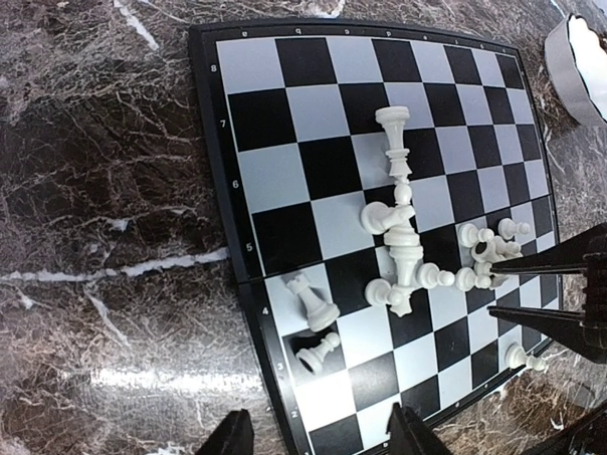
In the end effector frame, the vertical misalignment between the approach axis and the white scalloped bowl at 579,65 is 151 millimetres up.
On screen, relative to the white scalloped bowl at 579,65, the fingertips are lower.
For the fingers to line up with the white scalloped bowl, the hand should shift 265 millimetres right.
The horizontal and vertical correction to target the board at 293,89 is 14 millimetres left and 91 millimetres up.
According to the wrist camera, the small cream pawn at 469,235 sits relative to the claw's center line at 7 millimetres up.
